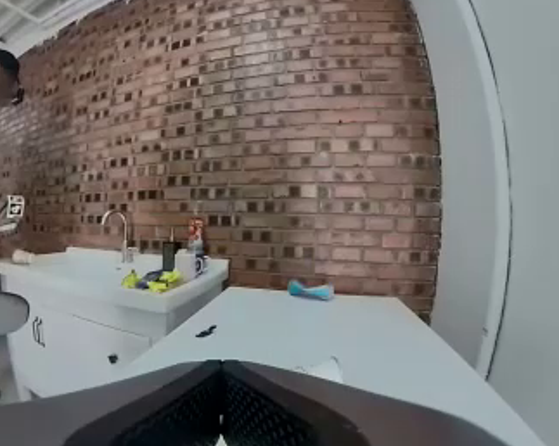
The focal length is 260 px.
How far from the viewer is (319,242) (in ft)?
3.395

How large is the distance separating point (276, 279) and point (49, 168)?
62.40 inches

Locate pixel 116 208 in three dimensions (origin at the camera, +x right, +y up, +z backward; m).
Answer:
(-0.832, 0.084, -1.170)

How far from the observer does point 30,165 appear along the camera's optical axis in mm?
1292

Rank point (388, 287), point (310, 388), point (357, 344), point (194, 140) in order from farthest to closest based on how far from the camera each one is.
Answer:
point (194, 140) > point (388, 287) > point (357, 344) > point (310, 388)

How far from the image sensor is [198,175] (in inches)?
43.52

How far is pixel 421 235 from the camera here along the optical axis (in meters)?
0.981

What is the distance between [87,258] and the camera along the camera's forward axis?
1137mm

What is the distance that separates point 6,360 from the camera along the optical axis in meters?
1.023

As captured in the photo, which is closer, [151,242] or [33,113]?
[151,242]

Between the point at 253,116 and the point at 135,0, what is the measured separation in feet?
3.923

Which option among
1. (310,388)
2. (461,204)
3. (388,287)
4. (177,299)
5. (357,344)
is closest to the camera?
(310,388)

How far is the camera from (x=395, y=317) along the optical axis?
0.686 meters

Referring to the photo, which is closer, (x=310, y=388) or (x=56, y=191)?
(x=310, y=388)

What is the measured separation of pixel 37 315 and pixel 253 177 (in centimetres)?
106.4

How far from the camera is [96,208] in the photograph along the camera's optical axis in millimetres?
1189

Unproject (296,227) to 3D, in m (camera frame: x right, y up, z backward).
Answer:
(0.069, -0.017, -1.046)

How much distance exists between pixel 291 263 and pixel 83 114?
4.785 ft

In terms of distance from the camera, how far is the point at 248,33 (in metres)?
1.075

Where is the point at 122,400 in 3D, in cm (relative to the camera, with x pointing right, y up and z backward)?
(-4.3, -5.2, -5.6)

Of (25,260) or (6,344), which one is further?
(6,344)

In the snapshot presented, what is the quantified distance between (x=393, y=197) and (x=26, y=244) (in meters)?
2.220

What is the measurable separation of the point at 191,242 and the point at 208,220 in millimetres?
139
